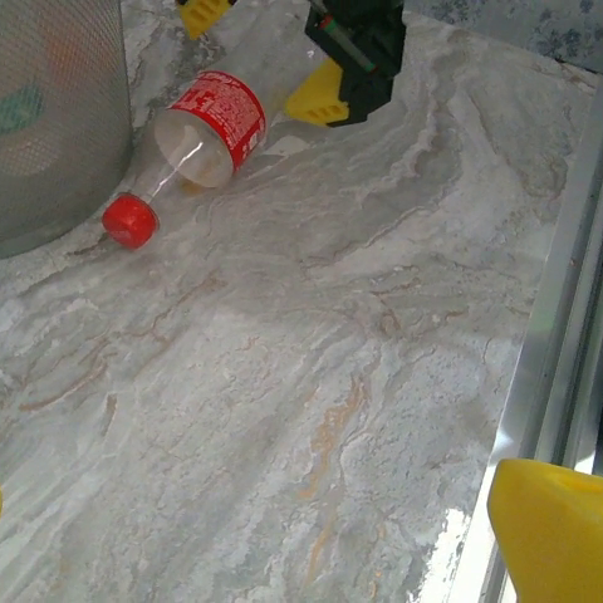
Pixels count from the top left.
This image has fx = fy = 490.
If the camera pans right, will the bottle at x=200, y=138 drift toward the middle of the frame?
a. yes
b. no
b.
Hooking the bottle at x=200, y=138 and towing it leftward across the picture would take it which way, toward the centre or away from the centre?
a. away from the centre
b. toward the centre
a.
